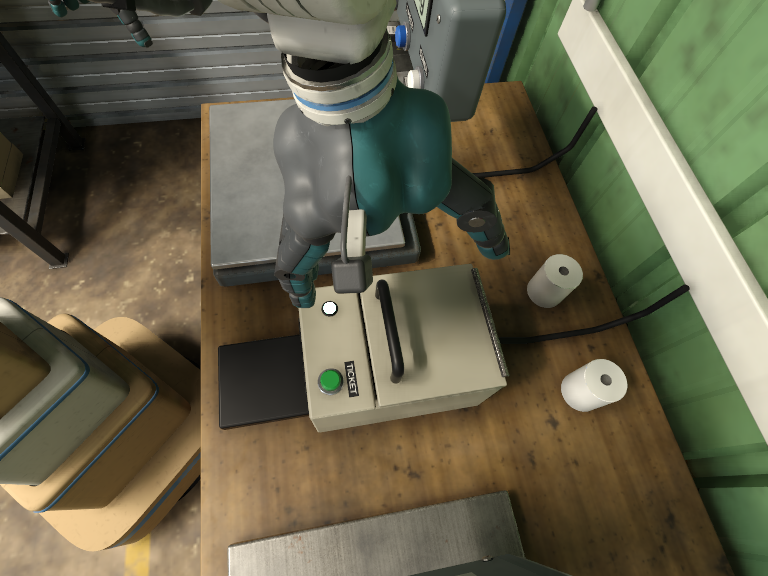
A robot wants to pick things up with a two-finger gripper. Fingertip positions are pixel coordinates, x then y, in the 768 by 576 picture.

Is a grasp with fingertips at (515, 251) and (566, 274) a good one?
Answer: No

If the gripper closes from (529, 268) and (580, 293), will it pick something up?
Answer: Yes

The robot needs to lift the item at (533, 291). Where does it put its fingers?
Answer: [[534, 264], [575, 297]]

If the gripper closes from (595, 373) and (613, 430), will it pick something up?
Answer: No

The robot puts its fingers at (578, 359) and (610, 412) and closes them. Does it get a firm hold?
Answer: Yes

